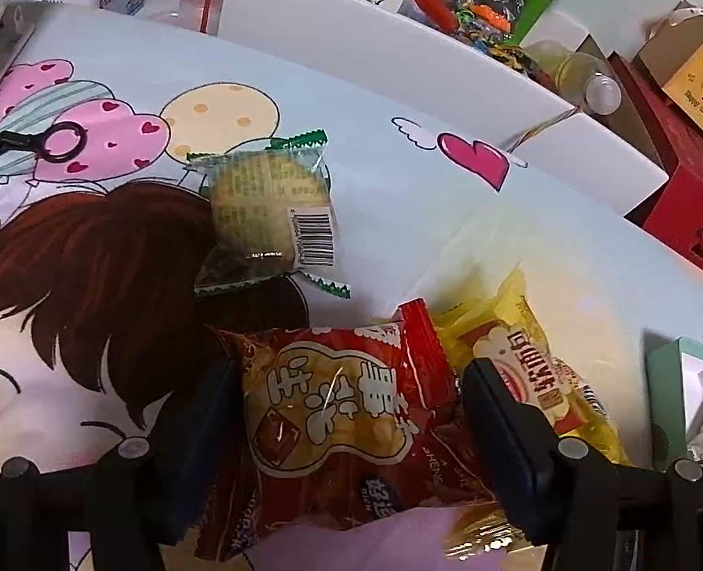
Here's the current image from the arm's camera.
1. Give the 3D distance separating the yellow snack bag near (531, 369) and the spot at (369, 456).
63 millimetres.
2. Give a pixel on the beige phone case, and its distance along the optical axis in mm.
Beige phone case not visible.
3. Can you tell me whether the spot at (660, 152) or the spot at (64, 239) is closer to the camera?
The spot at (64, 239).
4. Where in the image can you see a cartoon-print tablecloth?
(87, 265)
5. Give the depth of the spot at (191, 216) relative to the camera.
169 millimetres.
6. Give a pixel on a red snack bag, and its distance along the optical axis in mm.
(344, 418), 98 millimetres
